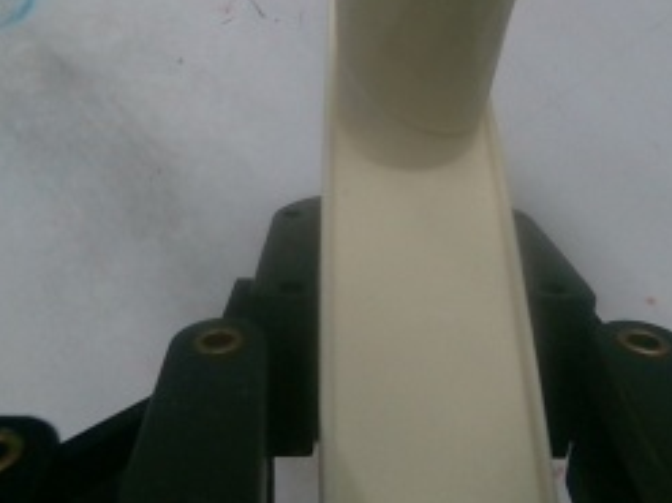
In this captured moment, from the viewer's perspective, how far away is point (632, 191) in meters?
0.231

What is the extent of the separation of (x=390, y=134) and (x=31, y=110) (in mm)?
223

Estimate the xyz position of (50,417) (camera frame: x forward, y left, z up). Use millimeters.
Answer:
(203, 96, -56)

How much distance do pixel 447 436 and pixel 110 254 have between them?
18.6 cm

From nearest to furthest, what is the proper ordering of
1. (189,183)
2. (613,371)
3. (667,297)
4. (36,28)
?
(613,371)
(667,297)
(189,183)
(36,28)

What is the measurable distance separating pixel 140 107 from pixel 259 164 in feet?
0.203

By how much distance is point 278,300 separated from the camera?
8.2 centimetres

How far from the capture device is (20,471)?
58 mm

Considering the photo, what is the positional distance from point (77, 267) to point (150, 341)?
43 mm

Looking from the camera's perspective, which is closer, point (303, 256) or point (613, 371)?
point (613, 371)

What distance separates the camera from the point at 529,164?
23.7 cm

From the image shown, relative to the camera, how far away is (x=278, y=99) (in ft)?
0.837

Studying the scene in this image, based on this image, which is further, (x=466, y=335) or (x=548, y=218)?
(x=548, y=218)

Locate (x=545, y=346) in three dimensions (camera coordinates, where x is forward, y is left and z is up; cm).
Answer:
(8.0, -2.8, -1.3)

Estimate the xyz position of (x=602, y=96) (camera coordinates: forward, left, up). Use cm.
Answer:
(25.0, -11.5, 6.7)

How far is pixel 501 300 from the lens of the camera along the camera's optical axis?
80 mm

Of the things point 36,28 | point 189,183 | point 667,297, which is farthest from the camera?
point 36,28

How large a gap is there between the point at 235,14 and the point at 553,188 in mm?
166

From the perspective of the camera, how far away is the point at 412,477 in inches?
2.74

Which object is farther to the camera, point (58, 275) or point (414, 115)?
point (58, 275)

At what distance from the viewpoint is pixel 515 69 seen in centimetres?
25.8

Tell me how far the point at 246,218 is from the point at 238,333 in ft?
0.524

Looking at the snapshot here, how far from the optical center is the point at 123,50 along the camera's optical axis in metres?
0.270
